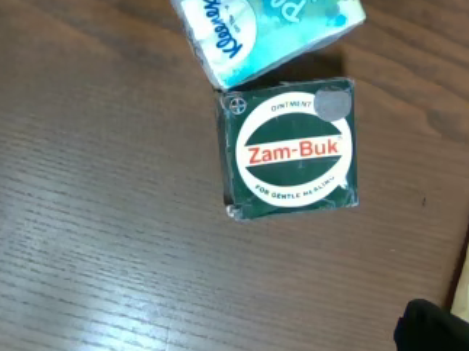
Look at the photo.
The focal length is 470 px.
Query: the green Zam-Buk box at <286, 132>, width
[A] 1.5 inches [B] 2.5 inches
Result: [B]
Query: Give me the depth of the green Zam-Buk box at <286, 132>.
[A] 16.6 inches [B] 31.4 inches [C] 8.8 inches
Result: [C]
